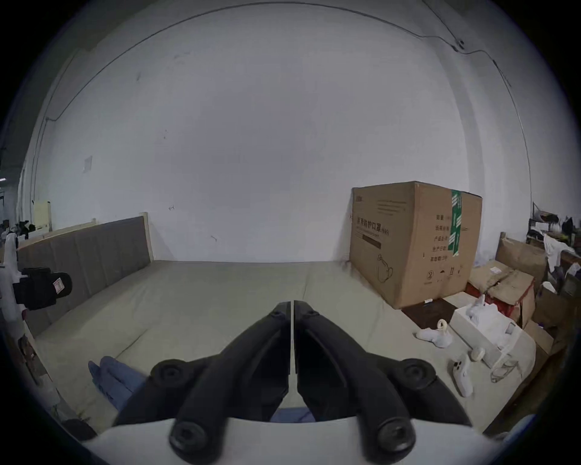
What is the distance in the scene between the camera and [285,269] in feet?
3.30

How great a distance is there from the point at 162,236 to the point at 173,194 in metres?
0.34

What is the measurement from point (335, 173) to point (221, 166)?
0.75 metres

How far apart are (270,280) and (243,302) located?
0.757 feet

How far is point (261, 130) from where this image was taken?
3.201 feet

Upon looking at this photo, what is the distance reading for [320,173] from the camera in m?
1.05

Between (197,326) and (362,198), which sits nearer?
(197,326)

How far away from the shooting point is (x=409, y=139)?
0.98 meters

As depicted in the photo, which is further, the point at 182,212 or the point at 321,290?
the point at 182,212

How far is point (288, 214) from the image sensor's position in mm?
1092

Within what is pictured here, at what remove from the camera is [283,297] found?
703mm

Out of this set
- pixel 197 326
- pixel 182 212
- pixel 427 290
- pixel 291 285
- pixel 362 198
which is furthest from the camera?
pixel 182 212

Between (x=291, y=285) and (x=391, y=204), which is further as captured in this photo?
(x=291, y=285)

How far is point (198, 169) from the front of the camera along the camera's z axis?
3.309ft

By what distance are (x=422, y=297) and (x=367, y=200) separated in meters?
0.57

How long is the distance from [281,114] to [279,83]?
27.4cm

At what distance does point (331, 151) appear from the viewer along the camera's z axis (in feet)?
3.34

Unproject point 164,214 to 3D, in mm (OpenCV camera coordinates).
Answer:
(-940, -136, 1052)

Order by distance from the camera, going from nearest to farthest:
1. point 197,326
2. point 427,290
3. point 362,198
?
1. point 197,326
2. point 427,290
3. point 362,198

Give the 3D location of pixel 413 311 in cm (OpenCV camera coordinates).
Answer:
(49.5, 31.5, 52.9)

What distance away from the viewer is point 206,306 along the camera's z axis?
599 millimetres

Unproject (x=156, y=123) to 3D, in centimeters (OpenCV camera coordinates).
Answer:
(-106.1, -86.4, 90.4)

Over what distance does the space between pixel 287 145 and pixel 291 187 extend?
0.916 ft
